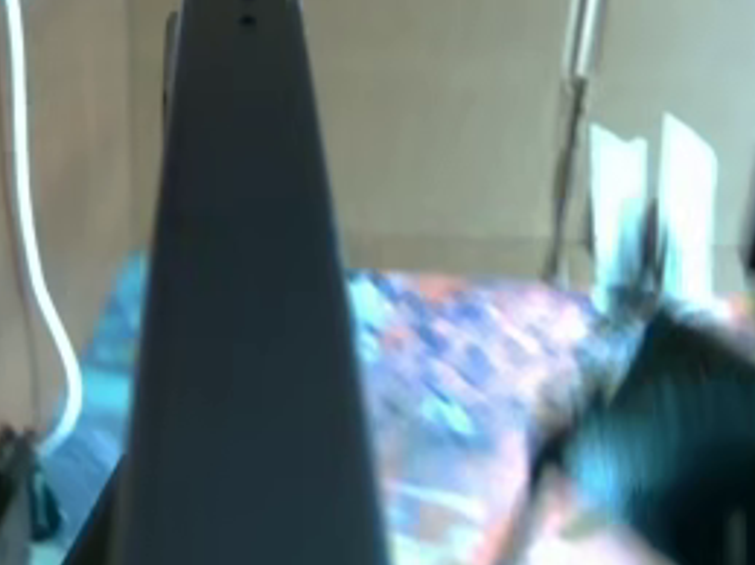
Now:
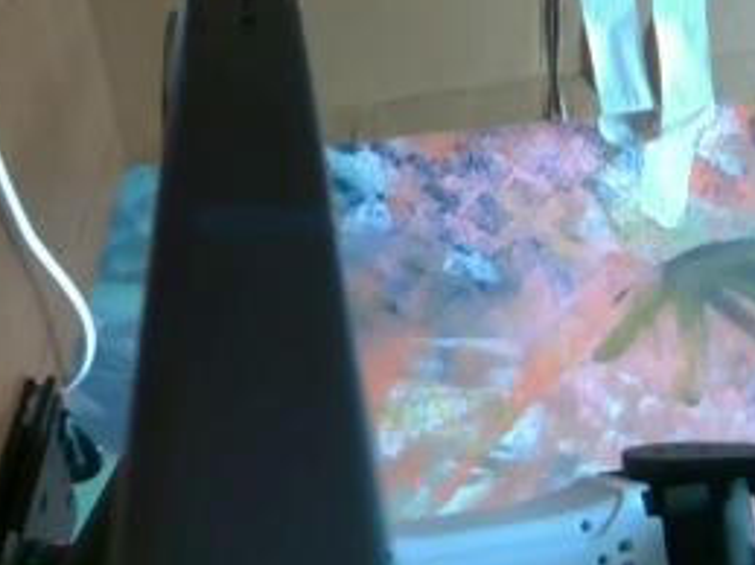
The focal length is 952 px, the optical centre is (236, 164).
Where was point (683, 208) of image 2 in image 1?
hidden
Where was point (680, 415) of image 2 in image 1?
out of view
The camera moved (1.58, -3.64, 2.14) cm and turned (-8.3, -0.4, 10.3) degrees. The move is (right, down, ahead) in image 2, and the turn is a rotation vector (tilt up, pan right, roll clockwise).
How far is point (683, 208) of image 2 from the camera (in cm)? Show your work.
Same point in image 1: hidden, so can't triangulate
Estimated depth ≈ 104.5 cm
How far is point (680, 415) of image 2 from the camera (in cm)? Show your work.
Same point in image 1: out of view, so can't triangulate
Estimated depth ≈ 119.1 cm
